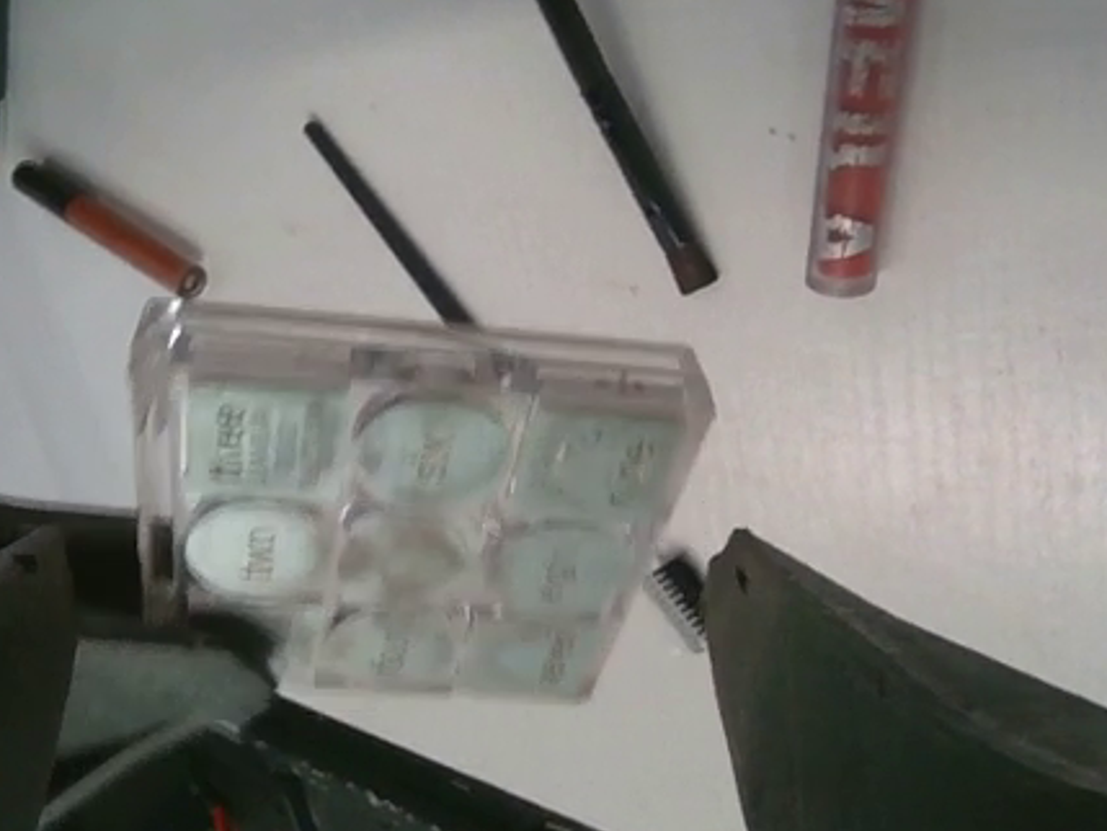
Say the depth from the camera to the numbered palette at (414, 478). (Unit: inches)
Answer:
Approximately 5.7 inches
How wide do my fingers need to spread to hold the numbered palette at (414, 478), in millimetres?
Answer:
Approximately 70 millimetres
